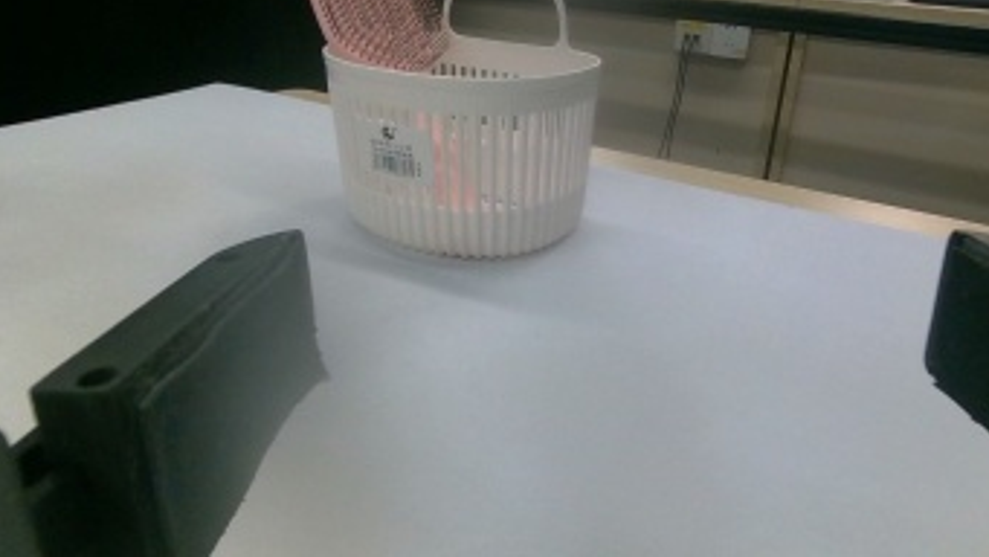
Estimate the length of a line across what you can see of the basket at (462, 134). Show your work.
Actual span: about 14.1 cm
Edge pixels: (337, 127), (596, 89)
Apparent span = sqrt((596 - 337)^2 + (127 - 89)^2) = 262 px
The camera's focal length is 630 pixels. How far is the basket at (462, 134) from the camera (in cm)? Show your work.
Depth = focal length * actual span / apparent span = 630 * 14.1 / 262 = 33.9 cm
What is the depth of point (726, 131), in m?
1.542
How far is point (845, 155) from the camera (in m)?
1.470
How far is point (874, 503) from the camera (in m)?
0.204
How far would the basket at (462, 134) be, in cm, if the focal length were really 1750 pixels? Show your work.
Depth = focal length * actual span / apparent span = 1750 * 14.1 / 262 = 94.2 cm
